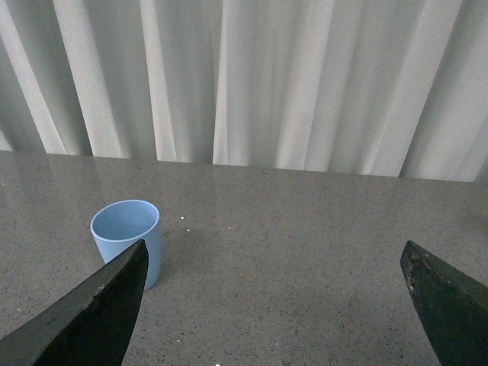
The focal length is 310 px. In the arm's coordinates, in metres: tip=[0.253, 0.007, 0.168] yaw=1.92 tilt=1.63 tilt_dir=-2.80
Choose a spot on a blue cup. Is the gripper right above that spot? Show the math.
Blue cup: at (123, 223)
Where the gripper would land: below the picture
Error right in the picture ≈ -0.161 m
Error up in the picture ≈ 0.254 m
Picture right, in the arm's axes = (cos(yaw), sin(yaw)) = (cos(1.92), sin(1.92)) = (-0.342, 0.940)
Picture up, in the arm's axes = (-sin(yaw), cos(yaw)) = (-0.940, -0.342)
Move = error right * picture right + error up * picture up = -0.161 * (-0.342, 0.940) + 0.254 * (-0.940, -0.342) = (-0.184, -0.238) m
New position = tip + move = (0.253, 0.007) + (-0.184, -0.238) = (0.069, -0.231) m
Length of the move = sqrt((-0.184)^2 + (-0.238)^2) = 0.301 m
Lined up (within 0.02 m)? 0.301 >= 0.02, so no
